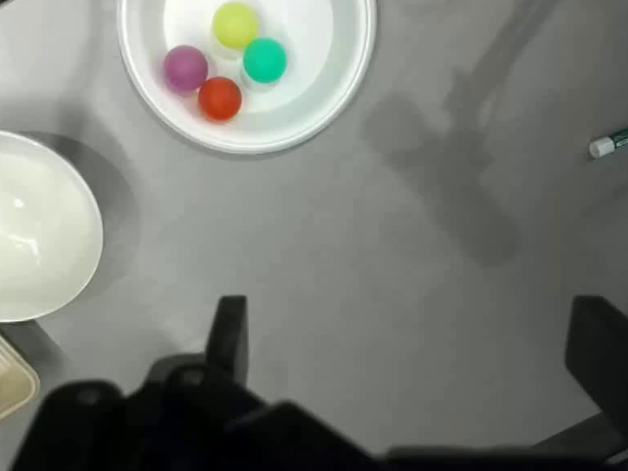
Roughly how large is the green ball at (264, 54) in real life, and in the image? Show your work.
Physical size ≈ 3.8 cm
Opposite edges: (264, 38), (264, 83)
Size in the image = 83 − 38 = 45 px
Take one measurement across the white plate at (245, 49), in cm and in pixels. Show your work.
Physical size ≈ 22.3 cm
Opposite edges: (122, 49), (372, 49)
Size in the image = 372 − 122 = 250 px
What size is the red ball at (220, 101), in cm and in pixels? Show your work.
Physical size ≈ 3.8 cm
Opposite edges: (220, 77), (220, 121)
Size in the image = 121 − 77 = 44 px
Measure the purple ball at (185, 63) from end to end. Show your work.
Physical size ≈ 3.9 cm
Opposite edges: (185, 45), (185, 92)
Size in the image = 92 − 45 = 47 px
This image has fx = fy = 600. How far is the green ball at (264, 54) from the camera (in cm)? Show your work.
Depth = focal length × physical size / size in the image = 600 × 3.8 / 45 = 50.7 cm
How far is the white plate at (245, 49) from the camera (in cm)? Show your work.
Depth = focal length × physical size / size in the image = 600 × 22.3 / 250 = 53.5 cm
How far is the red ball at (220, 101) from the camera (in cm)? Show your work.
Depth = focal length × physical size / size in the image = 600 × 3.8 / 44 = 51.8 cm
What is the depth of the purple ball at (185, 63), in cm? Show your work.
Depth = focal length × physical size / size in the image = 600 × 3.9 / 47 = 49.8 cm
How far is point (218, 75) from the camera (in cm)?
55.3
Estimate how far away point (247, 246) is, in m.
0.626
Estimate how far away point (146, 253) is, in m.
0.612
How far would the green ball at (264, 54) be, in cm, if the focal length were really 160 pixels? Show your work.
Depth = focal length × physical size / size in the image = 160 × 3.8 / 45 = 13.5 cm
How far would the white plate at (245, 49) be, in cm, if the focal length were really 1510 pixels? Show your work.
Depth = focal length × physical size / size in the image = 1510 × 22.3 / 250 = 134.7 cm
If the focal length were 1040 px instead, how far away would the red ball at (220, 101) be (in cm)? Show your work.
Depth = focal length × physical size / size in the image = 1040 × 3.8 / 44 = 89.8 cm
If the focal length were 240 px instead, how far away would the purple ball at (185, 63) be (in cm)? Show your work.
Depth = focal length × physical size / size in the image = 240 × 3.9 / 47 = 19.9 cm
